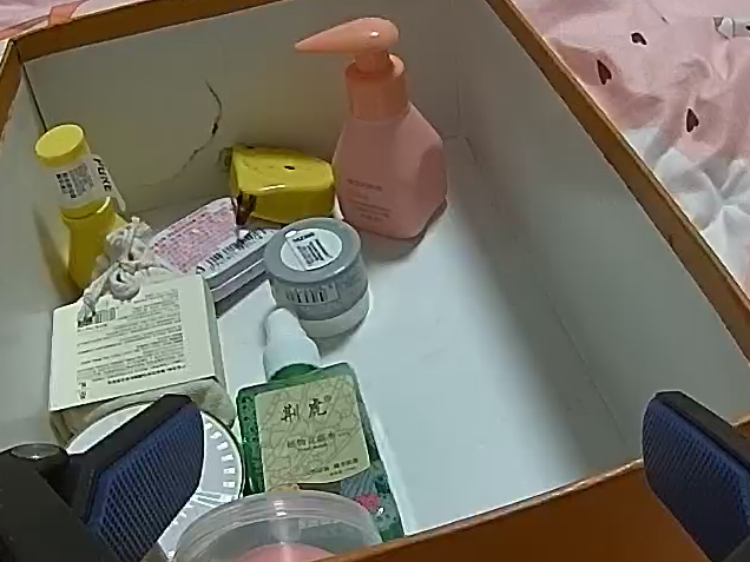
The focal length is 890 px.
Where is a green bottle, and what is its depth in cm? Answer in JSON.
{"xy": [302, 424], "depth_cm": 28.2}
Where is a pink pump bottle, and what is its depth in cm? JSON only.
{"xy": [388, 164], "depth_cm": 37.1}
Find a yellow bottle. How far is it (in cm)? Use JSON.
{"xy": [86, 196], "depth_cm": 34.7}
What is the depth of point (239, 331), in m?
0.35
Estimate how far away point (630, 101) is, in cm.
49.5
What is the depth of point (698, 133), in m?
0.48
